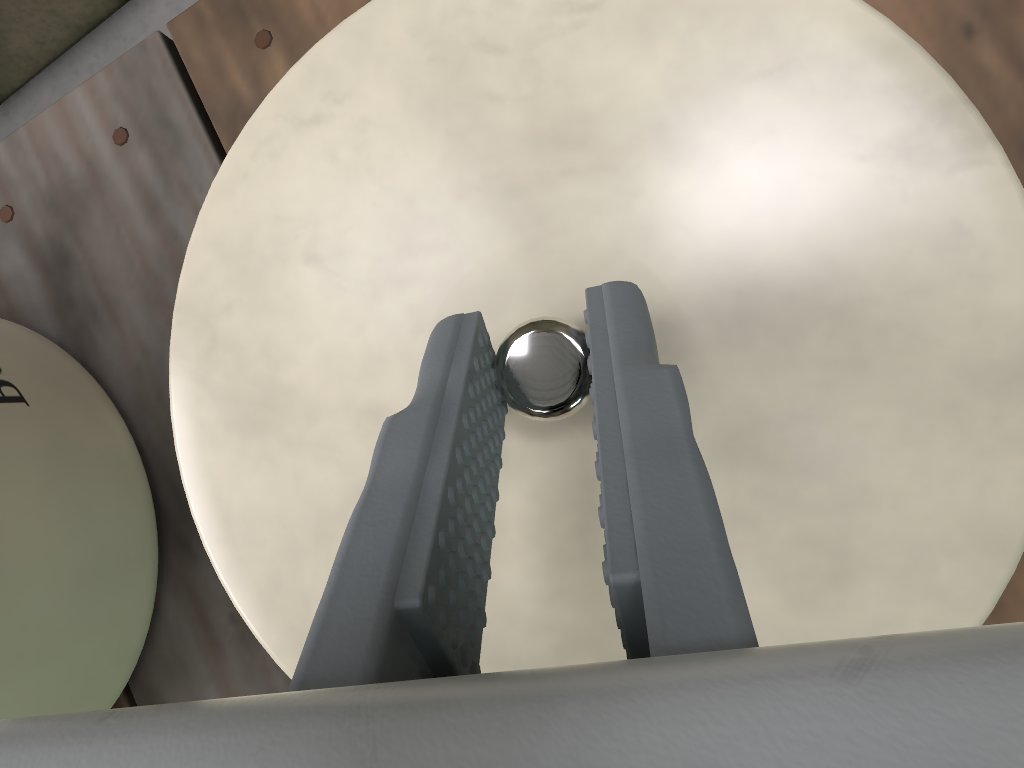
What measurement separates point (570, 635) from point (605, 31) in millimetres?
133

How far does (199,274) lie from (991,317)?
0.18 metres

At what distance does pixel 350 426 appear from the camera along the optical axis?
0.15 metres

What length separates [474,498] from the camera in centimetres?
10.0

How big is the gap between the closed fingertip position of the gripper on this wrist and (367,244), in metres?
0.04

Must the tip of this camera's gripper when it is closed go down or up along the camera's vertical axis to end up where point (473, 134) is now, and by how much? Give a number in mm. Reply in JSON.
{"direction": "up", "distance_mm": 40}

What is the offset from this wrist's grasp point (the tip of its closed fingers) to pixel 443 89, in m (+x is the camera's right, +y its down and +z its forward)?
(-0.023, -0.051, 0.001)

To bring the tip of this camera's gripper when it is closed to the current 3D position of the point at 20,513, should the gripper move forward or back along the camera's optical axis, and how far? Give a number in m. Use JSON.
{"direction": "forward", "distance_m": 0.052}

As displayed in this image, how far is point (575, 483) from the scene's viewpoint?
0.14 metres

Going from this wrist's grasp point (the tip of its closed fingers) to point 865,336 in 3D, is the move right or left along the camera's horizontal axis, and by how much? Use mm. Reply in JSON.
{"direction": "right", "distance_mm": 64}

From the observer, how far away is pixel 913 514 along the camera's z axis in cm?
12.7

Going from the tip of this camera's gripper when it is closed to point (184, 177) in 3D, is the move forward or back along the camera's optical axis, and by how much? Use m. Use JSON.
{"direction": "forward", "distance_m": 0.104}

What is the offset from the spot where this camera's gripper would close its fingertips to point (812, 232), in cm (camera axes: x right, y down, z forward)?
(5.4, -1.4, -1.4)

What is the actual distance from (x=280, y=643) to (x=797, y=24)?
18.1cm

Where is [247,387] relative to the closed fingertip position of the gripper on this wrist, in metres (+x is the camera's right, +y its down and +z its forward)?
(-0.073, 0.018, 0.011)

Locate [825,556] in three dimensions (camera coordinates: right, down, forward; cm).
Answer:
(6.4, 3.5, 13.0)

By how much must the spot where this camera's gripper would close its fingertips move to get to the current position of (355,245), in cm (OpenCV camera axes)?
(-4.5, -1.6, 0.5)

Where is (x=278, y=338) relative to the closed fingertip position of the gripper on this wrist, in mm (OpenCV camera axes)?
(-64, 6, 9)

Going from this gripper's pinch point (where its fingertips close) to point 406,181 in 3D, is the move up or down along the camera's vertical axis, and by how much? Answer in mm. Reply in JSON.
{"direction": "up", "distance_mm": 30}

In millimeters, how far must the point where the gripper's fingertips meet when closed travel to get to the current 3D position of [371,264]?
42
